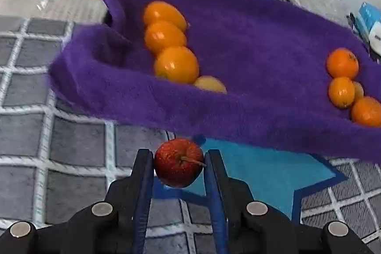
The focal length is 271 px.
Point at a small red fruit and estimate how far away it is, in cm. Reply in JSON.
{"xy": [178, 163], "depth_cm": 11.6}
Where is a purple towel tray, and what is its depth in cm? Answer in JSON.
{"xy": [253, 43], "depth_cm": 28.9}
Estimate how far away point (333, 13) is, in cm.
42.6
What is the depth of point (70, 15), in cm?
25.6
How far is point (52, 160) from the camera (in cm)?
14.4
